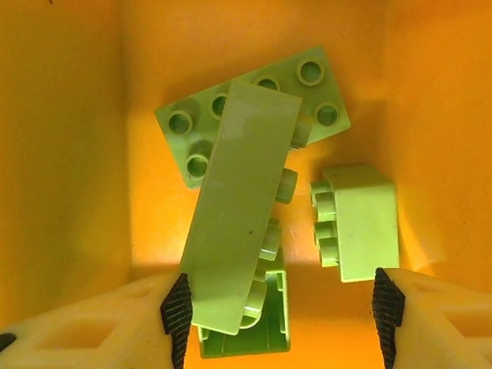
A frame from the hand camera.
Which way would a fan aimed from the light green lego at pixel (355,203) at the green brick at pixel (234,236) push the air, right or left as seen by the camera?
Left
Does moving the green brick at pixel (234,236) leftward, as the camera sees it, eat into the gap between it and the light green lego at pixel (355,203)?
No
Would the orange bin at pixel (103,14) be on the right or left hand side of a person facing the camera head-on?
Right
